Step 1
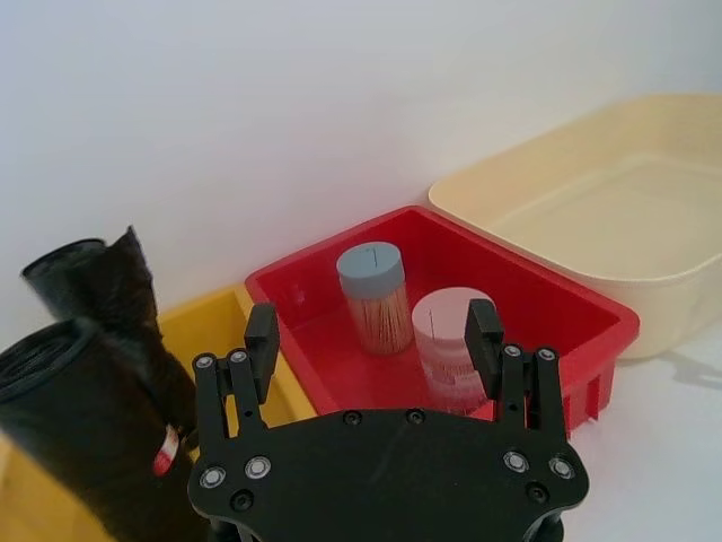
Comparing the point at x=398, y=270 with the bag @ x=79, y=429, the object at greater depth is the point at x=398, y=270.
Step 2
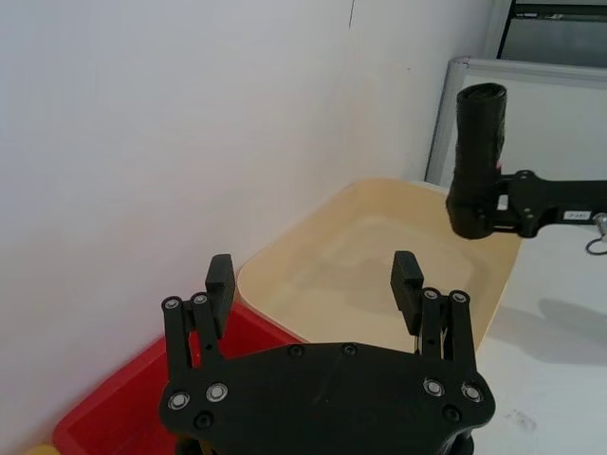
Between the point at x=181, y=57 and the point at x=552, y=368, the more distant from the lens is the point at x=552, y=368.
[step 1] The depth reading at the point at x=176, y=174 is 35 cm.
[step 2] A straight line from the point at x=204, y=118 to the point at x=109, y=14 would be 10 cm long.
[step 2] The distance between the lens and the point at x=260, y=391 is 10 cm.
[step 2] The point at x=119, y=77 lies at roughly 25 cm from the camera.
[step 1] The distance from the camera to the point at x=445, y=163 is 45 cm.
